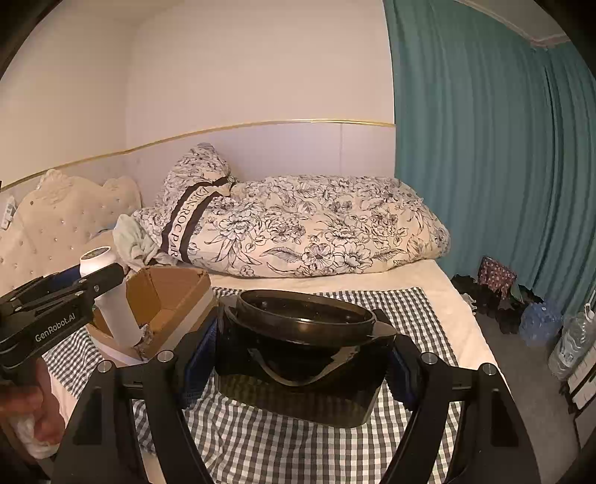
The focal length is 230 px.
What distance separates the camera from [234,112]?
4.141ft

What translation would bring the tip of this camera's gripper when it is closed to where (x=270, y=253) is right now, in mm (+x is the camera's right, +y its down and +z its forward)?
(-89, -26, 603)

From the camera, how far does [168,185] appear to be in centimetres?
96.6

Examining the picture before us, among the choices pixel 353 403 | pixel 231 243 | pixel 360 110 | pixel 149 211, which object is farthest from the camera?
pixel 360 110

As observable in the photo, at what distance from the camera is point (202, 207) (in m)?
0.783

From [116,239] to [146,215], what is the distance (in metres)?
0.187

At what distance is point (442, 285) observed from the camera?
2.097 ft

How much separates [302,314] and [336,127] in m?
1.365

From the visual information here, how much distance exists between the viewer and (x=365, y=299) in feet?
2.010

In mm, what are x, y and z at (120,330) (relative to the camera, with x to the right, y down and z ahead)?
(-168, 76, 160)

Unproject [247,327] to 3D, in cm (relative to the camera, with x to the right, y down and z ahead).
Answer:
(-1.9, 2.9, 8.1)

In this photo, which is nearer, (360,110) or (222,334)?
(222,334)

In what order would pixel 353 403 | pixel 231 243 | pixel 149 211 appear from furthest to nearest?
pixel 149 211 → pixel 231 243 → pixel 353 403

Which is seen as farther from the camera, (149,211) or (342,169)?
(342,169)

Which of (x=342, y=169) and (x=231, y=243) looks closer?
(x=231, y=243)

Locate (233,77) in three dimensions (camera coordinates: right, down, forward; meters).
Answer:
(-0.420, -1.136, 1.153)

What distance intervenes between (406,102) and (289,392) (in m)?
1.554

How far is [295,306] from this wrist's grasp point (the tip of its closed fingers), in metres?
0.017

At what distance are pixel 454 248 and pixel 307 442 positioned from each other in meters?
1.710

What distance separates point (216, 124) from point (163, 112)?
1.696 ft

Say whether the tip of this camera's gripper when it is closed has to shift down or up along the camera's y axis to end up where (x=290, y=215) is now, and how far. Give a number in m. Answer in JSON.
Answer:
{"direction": "up", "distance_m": 0.161}

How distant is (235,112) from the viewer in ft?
4.135

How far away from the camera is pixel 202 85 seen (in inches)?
46.93

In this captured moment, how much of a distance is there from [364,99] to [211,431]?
1.570 meters

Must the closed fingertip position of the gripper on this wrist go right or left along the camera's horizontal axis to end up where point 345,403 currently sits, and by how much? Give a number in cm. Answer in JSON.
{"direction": "right", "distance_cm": 1.8}

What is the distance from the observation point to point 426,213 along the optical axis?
0.845 metres

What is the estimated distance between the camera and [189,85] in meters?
1.197
